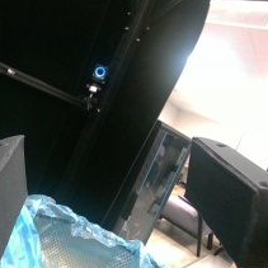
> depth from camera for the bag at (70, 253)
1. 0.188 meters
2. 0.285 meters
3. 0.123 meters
2
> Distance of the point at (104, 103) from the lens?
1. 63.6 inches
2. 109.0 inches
1
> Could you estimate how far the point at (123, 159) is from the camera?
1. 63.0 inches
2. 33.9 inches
1
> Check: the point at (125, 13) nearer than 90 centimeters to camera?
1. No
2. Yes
1
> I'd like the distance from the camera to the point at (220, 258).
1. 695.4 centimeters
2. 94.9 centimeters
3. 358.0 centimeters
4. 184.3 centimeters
3
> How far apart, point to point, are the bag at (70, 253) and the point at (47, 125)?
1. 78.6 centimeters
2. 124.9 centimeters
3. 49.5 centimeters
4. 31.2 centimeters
2
